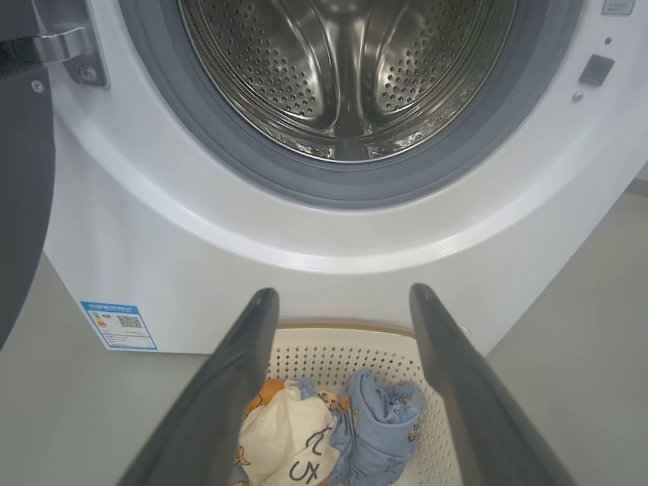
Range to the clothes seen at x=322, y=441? Approx. 35.7 cm
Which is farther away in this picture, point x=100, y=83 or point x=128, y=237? Point x=128, y=237
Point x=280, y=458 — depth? Approx. 35.6 cm
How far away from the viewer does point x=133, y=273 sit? Approx. 36.6 cm
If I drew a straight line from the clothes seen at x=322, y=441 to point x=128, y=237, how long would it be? Approx. 28.6 cm
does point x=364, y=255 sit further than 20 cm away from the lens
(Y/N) Y
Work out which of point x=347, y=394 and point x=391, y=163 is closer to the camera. Point x=391, y=163
